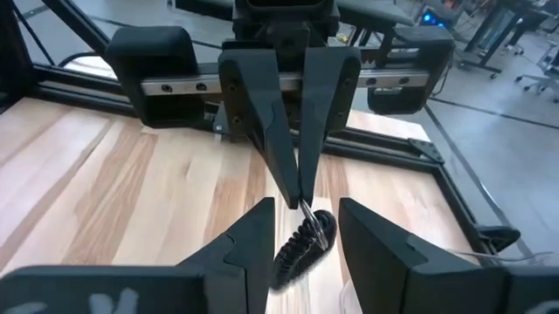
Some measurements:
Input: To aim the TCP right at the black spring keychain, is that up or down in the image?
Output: down
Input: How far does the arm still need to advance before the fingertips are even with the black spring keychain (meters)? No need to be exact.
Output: 0.01
